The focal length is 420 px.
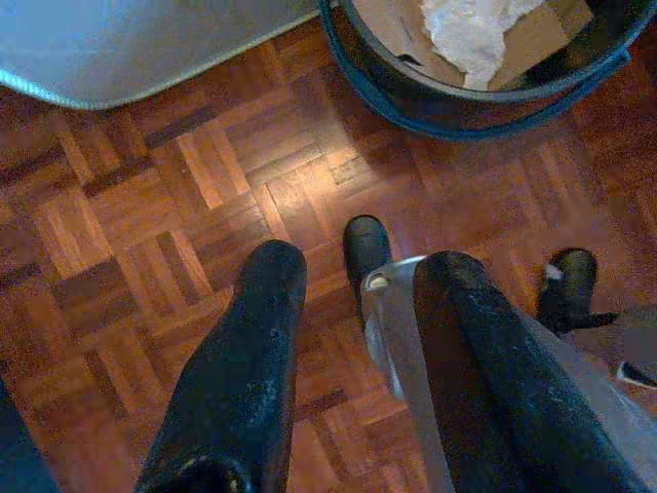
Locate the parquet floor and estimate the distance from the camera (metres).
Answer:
(155, 196), 0.636 metres

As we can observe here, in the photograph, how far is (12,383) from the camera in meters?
0.666

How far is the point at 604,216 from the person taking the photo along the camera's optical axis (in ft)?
2.018

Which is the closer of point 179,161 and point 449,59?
point 449,59

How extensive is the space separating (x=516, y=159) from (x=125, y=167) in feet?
1.965

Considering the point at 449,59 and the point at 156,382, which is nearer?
the point at 449,59

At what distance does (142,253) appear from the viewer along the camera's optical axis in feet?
2.105

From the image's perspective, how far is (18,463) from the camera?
0.630 metres

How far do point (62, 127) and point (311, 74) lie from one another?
395 millimetres

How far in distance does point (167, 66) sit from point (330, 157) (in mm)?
260

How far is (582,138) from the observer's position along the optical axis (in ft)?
2.003

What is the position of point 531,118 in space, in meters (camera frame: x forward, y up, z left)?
(0.389, 0.122, -0.191)

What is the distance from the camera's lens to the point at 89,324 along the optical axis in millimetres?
653

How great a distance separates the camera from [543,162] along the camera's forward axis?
24.26 inches

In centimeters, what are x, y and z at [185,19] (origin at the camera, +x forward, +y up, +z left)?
(48.5, 27.1, 17.3)

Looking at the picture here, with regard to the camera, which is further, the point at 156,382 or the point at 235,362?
the point at 156,382

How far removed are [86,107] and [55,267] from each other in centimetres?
25.8

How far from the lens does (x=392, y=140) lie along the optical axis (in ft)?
2.031
